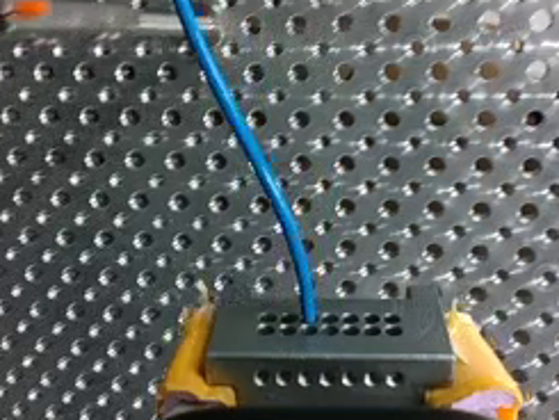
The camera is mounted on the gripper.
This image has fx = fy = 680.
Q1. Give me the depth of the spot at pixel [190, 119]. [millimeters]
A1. 318 mm.

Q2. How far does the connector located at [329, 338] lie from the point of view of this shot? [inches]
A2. 4.5 in.

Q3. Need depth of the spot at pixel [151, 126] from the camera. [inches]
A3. 12.7 in.

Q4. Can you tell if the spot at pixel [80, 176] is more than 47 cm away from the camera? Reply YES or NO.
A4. NO.

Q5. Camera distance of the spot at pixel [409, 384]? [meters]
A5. 0.112 m.

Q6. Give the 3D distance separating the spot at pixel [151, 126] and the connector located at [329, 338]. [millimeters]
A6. 226 mm.

